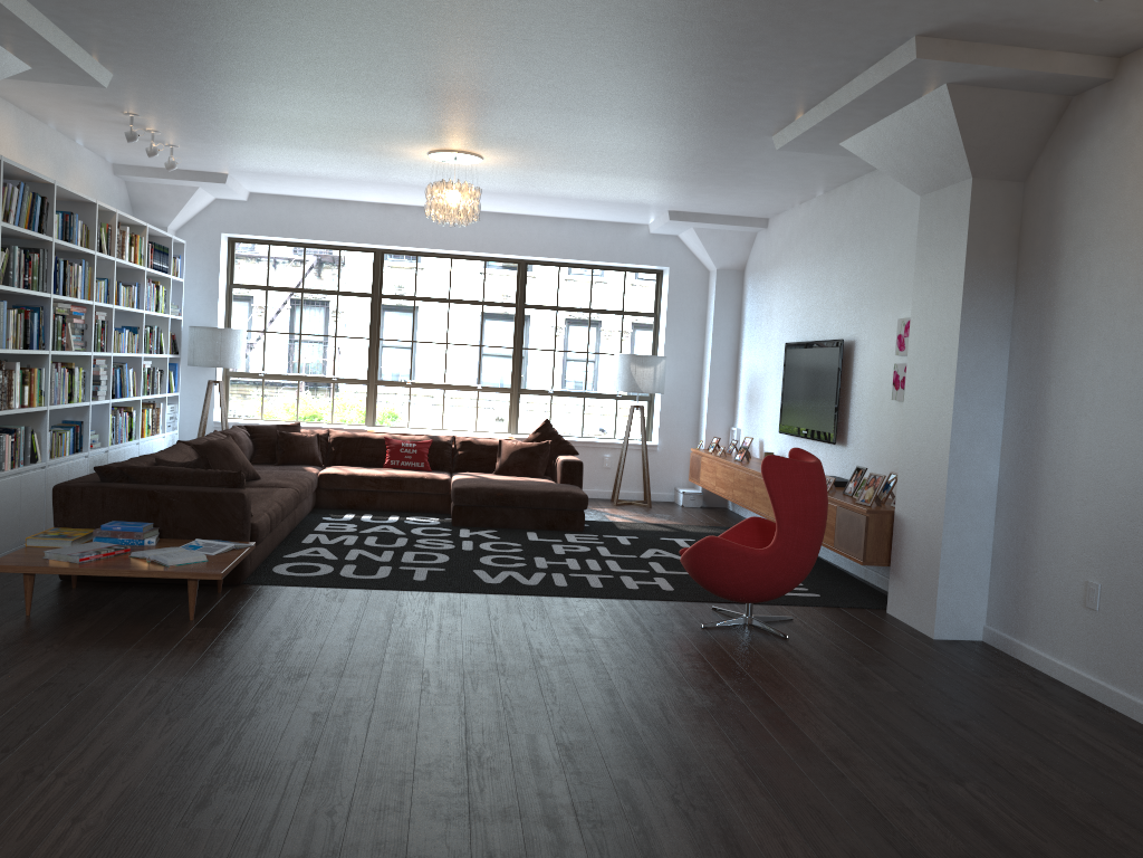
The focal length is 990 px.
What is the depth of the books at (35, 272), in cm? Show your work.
Edge pixels: (35, 248), (35, 290)
Real span ≈ 27.8 cm
Span in the image = 290 - 248 = 42 px
Distance = focal length · real span / span in the image = 990 · 27.8 / 42 = 655.3 cm
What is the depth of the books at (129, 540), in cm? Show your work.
Edge pixels: (92, 540), (157, 539)
Real span ≈ 35.8 cm
Span in the image = √((157 - 92)² + (540 - 539)²) = 65 px
Distance = focal length · real span / span in the image = 990 · 35.8 / 65 = 545.3 cm
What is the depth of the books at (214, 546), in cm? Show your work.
Edge pixels: (188, 542), (252, 547)
Real span ≈ 35.2 cm
Span in the image = √((252 - 188)² + (547 - 542)²) = 64 px
Distance = focal length · real span / span in the image = 990 · 35.2 / 64 = 544.5 cm
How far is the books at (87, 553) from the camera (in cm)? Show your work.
Edge pixels: (47, 559), (124, 545)
Real span ≈ 40.1 cm
Span in the image = √((124 - 47)² + (559 - 545)²) = 78 px
Distance = focal length · real span / span in the image = 990 · 40.1 / 78 = 509.0 cm
